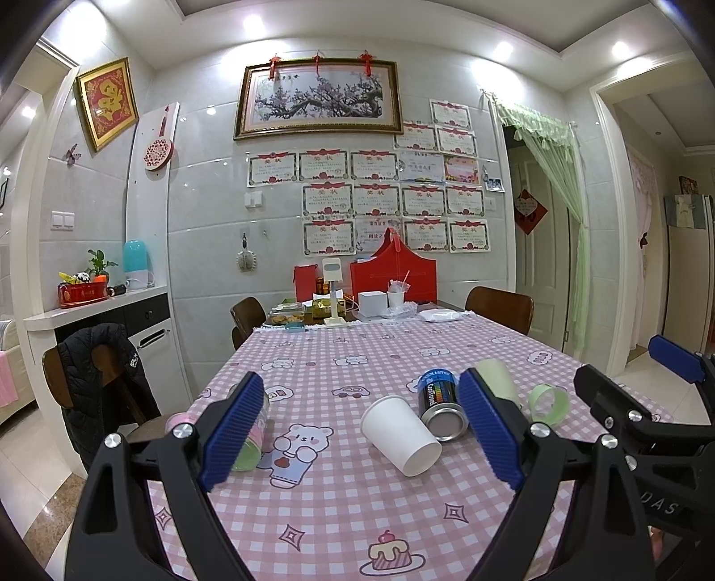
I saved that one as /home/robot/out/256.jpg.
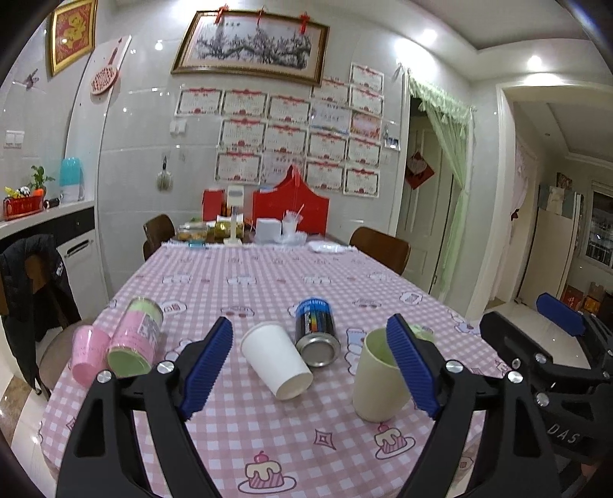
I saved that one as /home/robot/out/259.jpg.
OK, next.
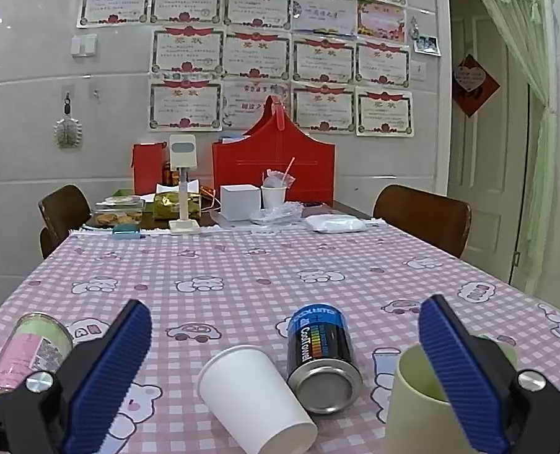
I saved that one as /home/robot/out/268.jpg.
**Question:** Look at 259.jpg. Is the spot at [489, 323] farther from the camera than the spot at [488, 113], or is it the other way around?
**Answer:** The spot at [488, 113].

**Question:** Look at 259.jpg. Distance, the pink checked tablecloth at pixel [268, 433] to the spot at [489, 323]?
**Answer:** It comes to 0.24 m.

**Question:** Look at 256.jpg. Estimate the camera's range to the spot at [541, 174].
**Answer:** 1.88 m, roughly.

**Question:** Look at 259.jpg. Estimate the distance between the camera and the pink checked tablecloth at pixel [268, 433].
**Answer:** Roughly 0.20 m.

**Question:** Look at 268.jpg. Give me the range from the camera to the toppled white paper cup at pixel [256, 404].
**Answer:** Roughly 0.26 m.

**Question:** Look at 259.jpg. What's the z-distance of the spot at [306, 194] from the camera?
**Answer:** About 1.24 m.

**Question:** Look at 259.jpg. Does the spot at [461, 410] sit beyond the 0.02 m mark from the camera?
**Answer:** Yep.

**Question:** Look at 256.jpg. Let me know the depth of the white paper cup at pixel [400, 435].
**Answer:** I'd estimate 0.28 m.

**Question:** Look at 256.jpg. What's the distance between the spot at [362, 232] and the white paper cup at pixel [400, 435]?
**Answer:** Around 1.28 m, point to point.

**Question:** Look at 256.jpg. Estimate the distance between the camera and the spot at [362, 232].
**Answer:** Approximately 1.45 m.

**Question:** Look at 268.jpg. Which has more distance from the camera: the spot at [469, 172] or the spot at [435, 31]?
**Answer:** the spot at [469, 172]

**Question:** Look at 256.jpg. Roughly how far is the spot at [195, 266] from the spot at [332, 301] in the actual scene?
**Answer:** About 0.93 m.

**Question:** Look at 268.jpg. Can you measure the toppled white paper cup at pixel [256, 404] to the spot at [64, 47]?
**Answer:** Looks like 1.44 m.

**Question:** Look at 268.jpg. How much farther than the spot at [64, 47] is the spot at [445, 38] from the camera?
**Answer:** The spot at [445, 38] sits 0.36 m further back.

